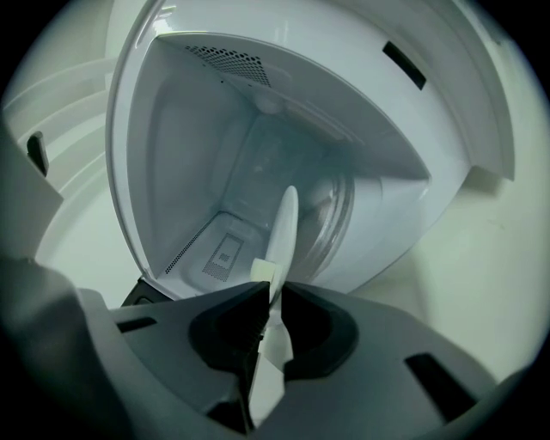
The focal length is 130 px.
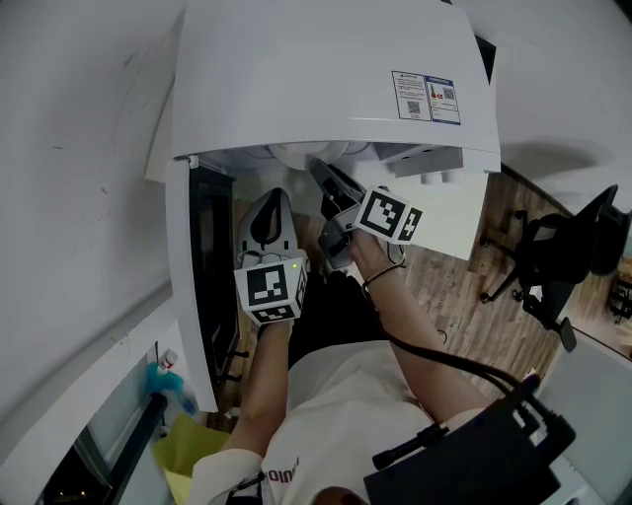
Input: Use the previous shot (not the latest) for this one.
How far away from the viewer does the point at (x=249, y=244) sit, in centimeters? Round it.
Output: ~35cm
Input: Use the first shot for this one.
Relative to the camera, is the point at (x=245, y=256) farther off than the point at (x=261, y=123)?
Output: Yes
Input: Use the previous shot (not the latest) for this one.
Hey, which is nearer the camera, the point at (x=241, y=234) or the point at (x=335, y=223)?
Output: The point at (x=335, y=223)
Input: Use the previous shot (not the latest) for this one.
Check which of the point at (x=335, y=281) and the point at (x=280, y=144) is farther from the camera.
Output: The point at (x=280, y=144)
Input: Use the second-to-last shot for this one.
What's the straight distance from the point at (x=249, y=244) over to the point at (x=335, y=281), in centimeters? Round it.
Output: ~29cm
